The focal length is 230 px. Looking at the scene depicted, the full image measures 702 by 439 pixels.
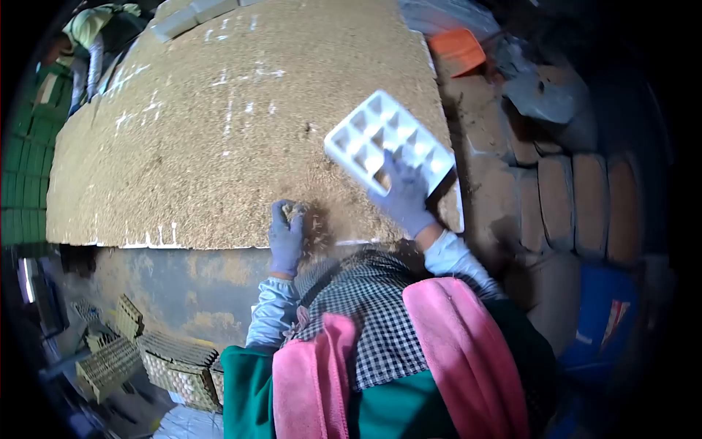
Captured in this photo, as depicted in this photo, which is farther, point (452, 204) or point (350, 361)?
point (452, 204)

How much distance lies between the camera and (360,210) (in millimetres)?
523

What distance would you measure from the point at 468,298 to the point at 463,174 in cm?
150.9

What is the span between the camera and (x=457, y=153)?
145.2cm

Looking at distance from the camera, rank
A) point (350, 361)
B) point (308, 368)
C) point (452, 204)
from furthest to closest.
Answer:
1. point (452, 204)
2. point (350, 361)
3. point (308, 368)

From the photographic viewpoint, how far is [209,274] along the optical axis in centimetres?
131.6

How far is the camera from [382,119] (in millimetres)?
490

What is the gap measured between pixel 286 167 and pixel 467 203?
1429 mm

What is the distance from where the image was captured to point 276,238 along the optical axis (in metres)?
0.418

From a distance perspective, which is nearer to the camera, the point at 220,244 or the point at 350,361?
the point at 350,361

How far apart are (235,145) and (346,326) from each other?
505 mm

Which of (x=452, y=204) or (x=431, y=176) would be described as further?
(x=452, y=204)

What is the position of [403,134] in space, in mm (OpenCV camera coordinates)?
(150, -196, 504)

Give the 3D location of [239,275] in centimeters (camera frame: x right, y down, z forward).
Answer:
(-68.4, 39.9, 136.2)

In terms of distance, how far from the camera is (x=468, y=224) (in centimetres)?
144.9

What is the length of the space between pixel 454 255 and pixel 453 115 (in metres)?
1.413

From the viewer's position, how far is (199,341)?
3.996 feet

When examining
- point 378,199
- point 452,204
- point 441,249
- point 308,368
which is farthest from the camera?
point 452,204

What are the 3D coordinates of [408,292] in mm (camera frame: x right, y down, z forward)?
(90, 102, 277)

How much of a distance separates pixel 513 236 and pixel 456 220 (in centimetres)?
119.5

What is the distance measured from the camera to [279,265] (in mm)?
408

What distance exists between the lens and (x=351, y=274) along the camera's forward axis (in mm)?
514

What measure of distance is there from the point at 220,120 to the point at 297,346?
0.589 m
